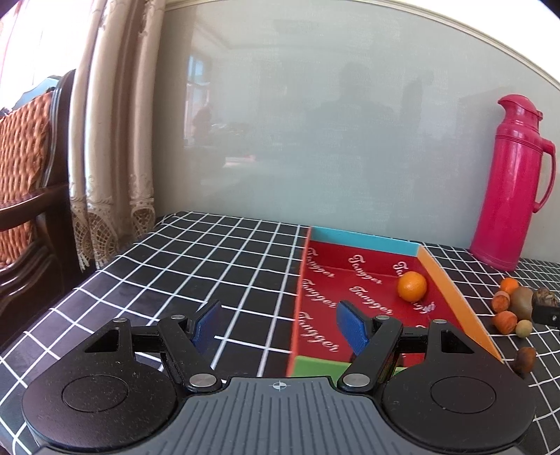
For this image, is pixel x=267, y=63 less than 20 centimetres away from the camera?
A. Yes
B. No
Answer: B. No
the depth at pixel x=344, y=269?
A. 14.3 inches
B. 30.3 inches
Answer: A. 14.3 inches
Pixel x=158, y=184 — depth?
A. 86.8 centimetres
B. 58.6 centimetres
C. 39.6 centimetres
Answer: B. 58.6 centimetres
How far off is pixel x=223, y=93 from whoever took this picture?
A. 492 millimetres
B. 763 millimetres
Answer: A. 492 millimetres
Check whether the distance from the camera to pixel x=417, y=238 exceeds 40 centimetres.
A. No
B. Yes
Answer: B. Yes
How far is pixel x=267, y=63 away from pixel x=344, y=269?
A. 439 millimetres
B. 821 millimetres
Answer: A. 439 millimetres
